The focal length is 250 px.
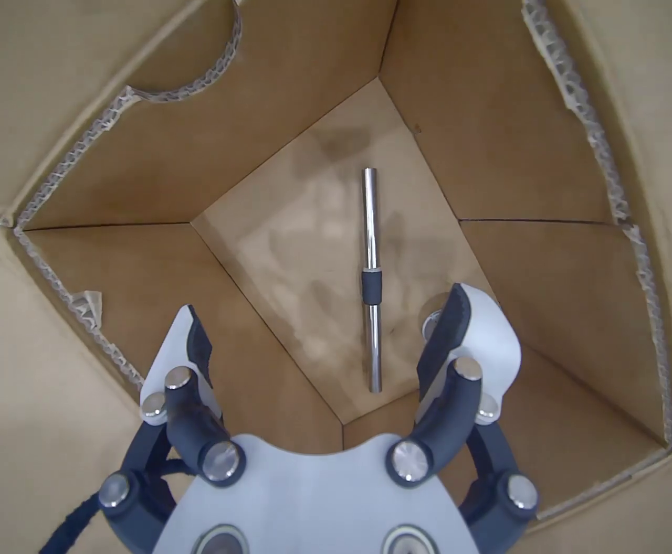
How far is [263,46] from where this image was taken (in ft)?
0.340

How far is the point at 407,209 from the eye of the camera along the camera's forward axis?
243 millimetres

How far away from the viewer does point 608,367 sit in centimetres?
14.7

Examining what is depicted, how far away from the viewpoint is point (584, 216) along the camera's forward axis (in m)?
0.108

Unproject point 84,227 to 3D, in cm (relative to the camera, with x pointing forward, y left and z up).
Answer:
(13.7, 14.2, 2.8)

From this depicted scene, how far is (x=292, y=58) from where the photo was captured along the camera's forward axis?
0.400ft

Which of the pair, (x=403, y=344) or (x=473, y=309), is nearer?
(x=473, y=309)

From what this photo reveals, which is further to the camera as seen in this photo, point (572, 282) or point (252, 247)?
point (252, 247)

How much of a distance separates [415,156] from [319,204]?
0.100 m

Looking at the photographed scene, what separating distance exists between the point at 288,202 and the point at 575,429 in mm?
292

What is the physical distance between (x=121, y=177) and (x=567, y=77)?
0.653 ft

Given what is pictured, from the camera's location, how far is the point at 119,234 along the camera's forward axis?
0.522 feet

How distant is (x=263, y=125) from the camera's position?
0.170 m

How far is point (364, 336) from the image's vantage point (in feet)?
0.907

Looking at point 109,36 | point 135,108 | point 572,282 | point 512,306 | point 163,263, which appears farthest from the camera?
point 512,306

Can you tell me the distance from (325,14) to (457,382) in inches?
6.19

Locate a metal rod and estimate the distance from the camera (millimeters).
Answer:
(370, 220), 232 millimeters

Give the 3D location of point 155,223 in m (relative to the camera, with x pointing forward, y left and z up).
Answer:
(0.198, 0.142, 0.042)
